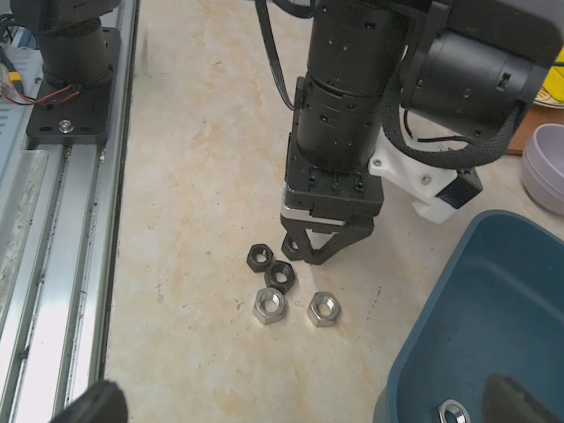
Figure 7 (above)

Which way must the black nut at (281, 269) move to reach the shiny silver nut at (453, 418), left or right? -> right
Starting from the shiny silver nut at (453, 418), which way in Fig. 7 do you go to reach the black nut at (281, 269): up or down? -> up
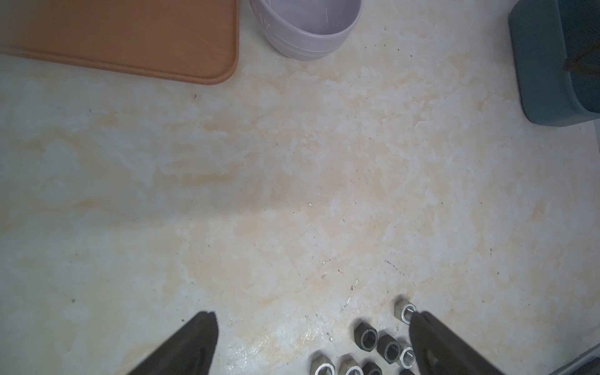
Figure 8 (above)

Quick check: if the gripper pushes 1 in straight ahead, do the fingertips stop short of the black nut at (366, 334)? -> yes
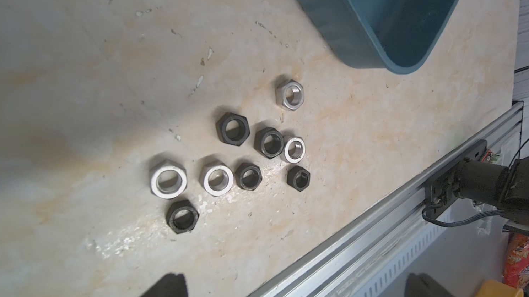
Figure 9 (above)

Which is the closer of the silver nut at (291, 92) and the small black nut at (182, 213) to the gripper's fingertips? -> the small black nut
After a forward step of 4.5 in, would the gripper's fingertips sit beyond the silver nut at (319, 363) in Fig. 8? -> yes
